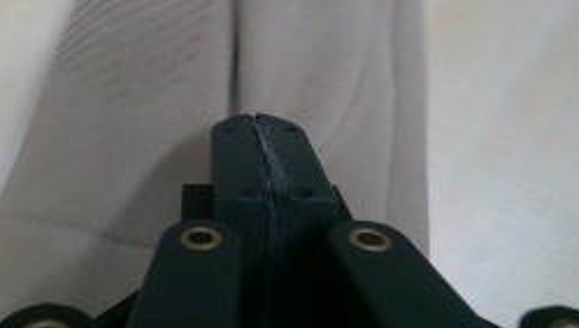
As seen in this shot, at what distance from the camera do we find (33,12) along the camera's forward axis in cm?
11.7

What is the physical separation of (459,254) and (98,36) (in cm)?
9.8

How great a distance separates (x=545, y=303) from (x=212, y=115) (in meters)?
0.088

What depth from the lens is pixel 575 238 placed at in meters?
0.137

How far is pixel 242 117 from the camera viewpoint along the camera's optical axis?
101 mm

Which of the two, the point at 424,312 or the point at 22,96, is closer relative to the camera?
the point at 424,312

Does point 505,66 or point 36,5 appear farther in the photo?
point 505,66

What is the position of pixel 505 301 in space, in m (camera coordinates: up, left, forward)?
(-0.031, -0.048, 0.127)

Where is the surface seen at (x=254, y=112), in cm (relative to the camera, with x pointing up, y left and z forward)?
(1.1, 0.8, 11.0)

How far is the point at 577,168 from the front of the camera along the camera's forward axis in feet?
0.472

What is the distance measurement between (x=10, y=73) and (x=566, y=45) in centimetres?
15.3

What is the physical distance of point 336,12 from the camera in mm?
128

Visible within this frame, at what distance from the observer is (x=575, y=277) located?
5.26 inches

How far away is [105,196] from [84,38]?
4.2 centimetres

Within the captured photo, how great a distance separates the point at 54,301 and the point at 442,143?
0.099 meters

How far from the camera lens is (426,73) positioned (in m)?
0.141

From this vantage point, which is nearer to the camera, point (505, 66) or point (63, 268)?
point (63, 268)

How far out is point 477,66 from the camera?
0.146m

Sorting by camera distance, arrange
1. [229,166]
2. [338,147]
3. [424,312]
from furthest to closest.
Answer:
1. [338,147]
2. [229,166]
3. [424,312]

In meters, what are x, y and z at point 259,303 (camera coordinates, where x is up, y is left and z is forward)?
(-0.022, 0.005, 0.082)

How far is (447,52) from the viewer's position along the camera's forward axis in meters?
0.145

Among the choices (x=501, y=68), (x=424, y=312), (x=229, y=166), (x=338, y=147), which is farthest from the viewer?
(x=501, y=68)

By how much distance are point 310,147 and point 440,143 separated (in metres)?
0.055
